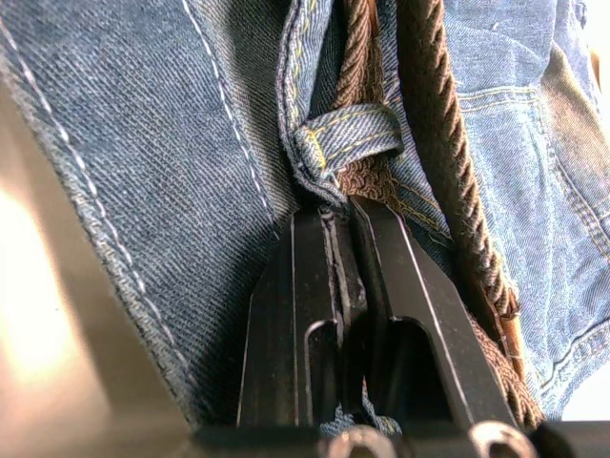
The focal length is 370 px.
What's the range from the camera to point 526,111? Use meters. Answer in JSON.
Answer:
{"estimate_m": 0.233}
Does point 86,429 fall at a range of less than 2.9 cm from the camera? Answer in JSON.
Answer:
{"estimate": false}
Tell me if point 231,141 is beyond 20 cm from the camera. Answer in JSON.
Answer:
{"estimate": false}
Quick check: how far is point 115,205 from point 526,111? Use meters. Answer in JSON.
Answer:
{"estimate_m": 0.247}
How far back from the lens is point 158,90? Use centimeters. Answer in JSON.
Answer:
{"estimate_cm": 7.5}
